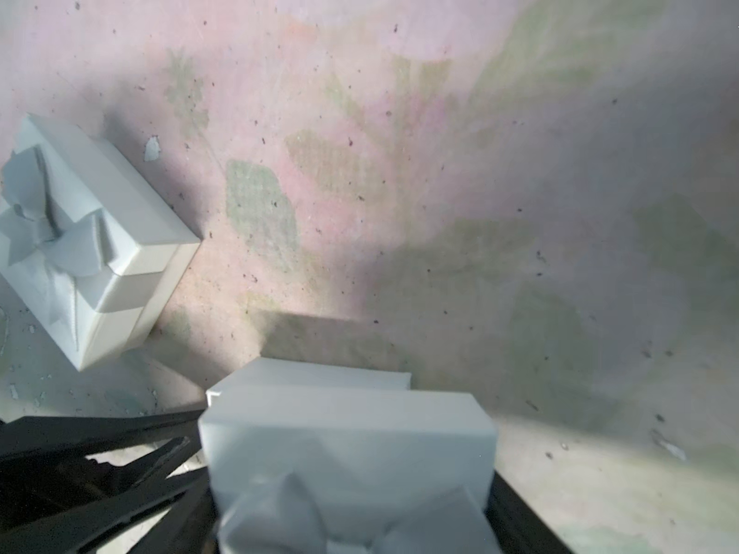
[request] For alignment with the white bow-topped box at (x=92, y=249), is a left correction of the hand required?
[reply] yes
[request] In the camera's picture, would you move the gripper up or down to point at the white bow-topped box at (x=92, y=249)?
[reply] up
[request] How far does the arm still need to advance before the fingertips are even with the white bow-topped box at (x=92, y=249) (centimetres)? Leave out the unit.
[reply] 4.6
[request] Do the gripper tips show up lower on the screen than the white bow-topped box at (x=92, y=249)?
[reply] yes
